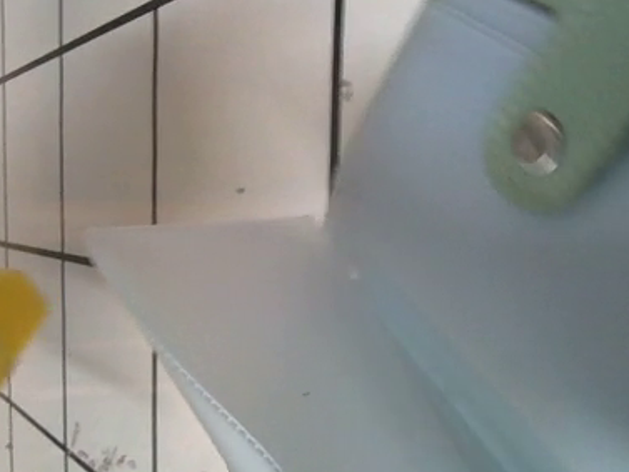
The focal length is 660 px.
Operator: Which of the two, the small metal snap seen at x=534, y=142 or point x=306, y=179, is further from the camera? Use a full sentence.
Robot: Given the small metal snap seen at x=534, y=142 and point x=306, y=179, the farther one from the lens is point x=306, y=179.
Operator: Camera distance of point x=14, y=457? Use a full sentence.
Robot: The camera is separated from point x=14, y=457 by 40.4 centimeters.
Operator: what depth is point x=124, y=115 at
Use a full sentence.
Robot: The distance between the lens and point x=124, y=115 is 26.5 centimeters.
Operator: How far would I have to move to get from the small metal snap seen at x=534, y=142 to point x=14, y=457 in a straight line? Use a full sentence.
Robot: Going straight from the small metal snap seen at x=534, y=142 to point x=14, y=457 covers 39.6 centimeters.
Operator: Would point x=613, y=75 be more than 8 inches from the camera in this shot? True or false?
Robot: False
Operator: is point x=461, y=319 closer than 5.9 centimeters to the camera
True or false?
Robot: False
